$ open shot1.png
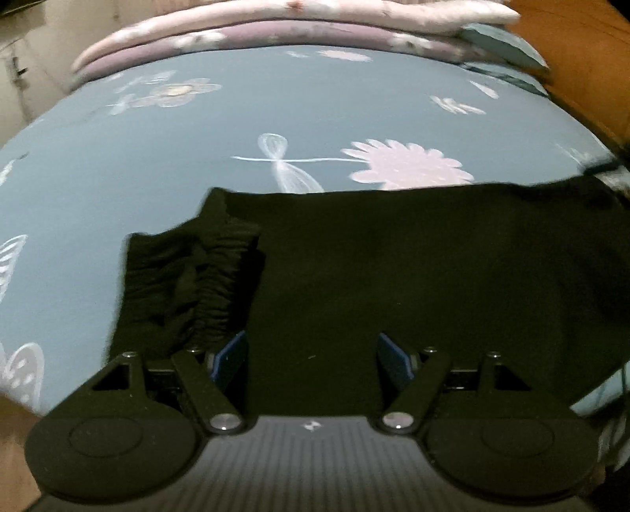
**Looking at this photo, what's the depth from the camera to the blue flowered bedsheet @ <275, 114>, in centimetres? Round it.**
Estimated at 37 centimetres.

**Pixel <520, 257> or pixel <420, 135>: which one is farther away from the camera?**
Pixel <420, 135> is deeper.

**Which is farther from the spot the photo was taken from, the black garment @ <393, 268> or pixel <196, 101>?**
Pixel <196, 101> sits farther back.

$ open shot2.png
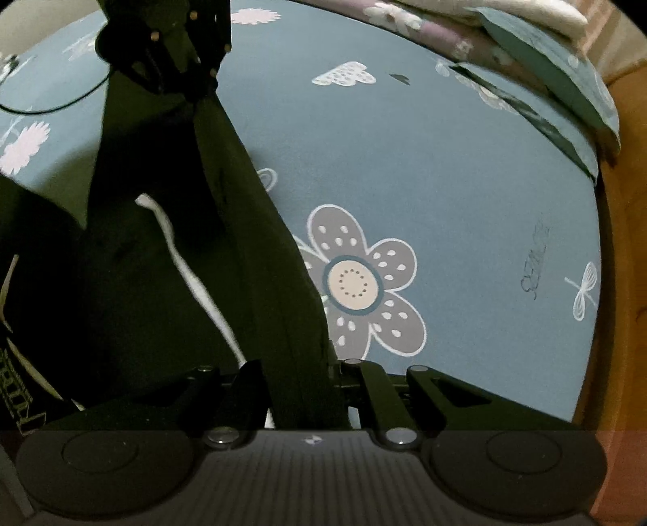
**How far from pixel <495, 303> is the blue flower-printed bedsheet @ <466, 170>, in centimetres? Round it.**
It's about 19 centimetres.

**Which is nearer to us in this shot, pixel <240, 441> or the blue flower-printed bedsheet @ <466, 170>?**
Pretty sure it's pixel <240, 441>.

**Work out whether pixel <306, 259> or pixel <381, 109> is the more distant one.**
That would be pixel <381, 109>.

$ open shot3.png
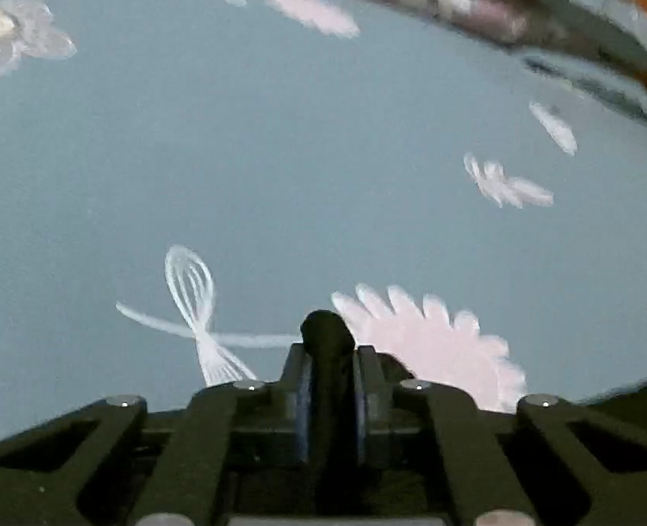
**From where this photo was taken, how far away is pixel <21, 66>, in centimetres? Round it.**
Somewhere near 42 centimetres.

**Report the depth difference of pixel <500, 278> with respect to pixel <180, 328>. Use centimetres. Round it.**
Pixel <500, 278> is farther by 16 centimetres.

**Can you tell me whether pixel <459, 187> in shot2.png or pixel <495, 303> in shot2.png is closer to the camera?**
Pixel <495, 303> in shot2.png.

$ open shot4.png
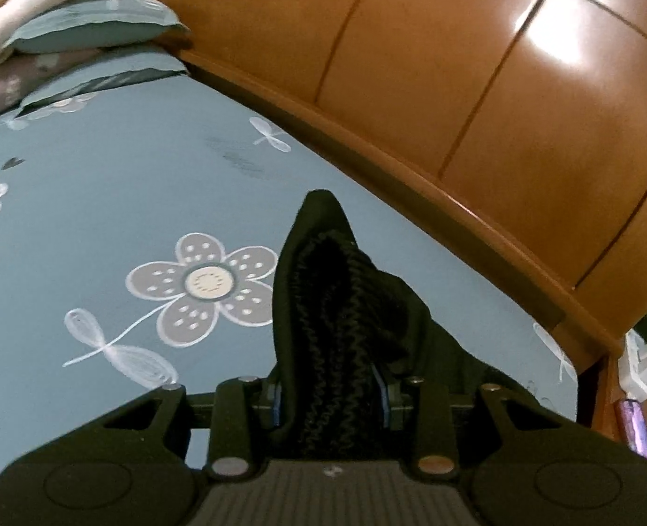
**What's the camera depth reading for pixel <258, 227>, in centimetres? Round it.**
Roughly 42 centimetres.

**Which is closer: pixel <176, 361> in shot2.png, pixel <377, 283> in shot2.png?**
Pixel <176, 361> in shot2.png is closest.

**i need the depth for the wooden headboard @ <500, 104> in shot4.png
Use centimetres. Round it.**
I'd estimate 40 centimetres.

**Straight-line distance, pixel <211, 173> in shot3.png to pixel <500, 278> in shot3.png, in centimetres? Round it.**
Straight line: 25 centimetres.

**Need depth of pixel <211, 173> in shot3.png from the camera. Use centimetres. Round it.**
That's 41 centimetres.

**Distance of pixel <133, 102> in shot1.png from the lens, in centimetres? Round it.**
Roughly 45 centimetres from the viewpoint.

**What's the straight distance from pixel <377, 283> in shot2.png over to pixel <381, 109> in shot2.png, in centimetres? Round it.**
About 28 centimetres apart.

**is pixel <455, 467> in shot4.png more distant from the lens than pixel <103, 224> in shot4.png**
no

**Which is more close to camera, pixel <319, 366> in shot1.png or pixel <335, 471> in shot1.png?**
That's pixel <335, 471> in shot1.png.

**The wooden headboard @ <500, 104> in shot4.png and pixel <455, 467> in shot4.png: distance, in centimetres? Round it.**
Looks like 47 centimetres.

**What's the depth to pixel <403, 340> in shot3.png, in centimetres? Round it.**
Its depth is about 37 centimetres.

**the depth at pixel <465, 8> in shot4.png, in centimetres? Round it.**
38 centimetres.

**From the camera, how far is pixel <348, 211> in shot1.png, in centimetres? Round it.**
Its depth is about 22 centimetres.

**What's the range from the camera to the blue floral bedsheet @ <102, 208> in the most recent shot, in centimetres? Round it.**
Looks like 37 centimetres.

